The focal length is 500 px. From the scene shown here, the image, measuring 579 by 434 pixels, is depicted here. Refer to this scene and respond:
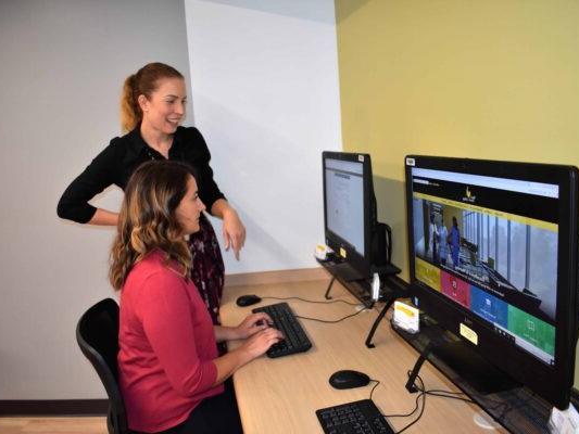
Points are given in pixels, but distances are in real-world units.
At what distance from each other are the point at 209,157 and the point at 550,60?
140 cm

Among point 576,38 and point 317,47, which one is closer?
point 576,38

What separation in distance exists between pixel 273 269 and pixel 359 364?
44.0 inches

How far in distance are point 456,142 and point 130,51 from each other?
1.76 meters

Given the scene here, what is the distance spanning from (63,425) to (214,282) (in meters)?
1.54

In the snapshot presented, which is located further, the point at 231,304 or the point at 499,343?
the point at 231,304

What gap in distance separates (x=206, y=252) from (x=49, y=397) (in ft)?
5.39

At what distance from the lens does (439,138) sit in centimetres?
152

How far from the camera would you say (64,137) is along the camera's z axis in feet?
8.43

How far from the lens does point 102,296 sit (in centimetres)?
272

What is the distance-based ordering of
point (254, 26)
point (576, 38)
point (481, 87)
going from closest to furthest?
point (576, 38) < point (481, 87) < point (254, 26)

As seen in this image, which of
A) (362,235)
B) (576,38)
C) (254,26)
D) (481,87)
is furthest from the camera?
(254,26)

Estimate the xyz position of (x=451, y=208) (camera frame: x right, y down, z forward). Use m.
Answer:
(0.35, -0.02, 1.09)

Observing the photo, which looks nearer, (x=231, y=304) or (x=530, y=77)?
(x=530, y=77)

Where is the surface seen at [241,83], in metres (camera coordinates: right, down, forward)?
(-0.22, -0.62, 2.32)

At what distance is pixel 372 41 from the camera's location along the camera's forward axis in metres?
1.93

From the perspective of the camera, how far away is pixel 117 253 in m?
1.43

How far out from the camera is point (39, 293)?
2.73 meters

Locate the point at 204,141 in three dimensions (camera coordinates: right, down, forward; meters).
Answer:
(-0.36, -0.32, 2.16)

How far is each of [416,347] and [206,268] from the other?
3.10 feet

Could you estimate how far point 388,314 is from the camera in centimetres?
171

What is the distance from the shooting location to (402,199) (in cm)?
182

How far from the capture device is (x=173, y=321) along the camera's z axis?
1266mm
